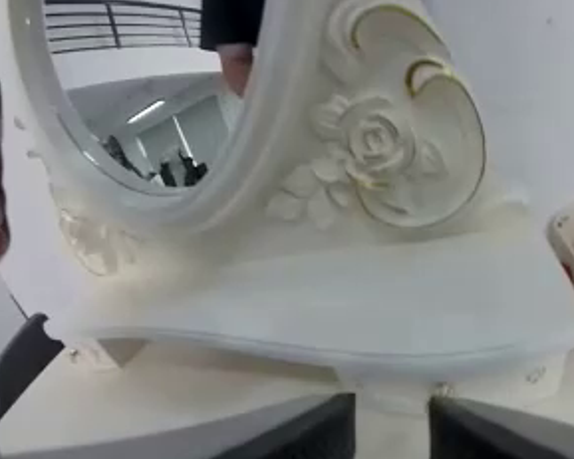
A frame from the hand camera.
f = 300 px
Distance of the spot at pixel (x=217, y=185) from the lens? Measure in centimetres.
That's 31.1 centimetres.
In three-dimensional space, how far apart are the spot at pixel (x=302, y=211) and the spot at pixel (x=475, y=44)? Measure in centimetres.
About 21.4 centimetres apart.
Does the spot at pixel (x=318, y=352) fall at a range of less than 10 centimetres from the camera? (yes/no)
no
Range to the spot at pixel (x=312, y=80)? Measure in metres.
I'd say 0.226 metres.
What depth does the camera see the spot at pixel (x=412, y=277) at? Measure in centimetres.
Estimated at 21.0 centimetres.
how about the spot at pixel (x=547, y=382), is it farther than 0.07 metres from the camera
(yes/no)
yes
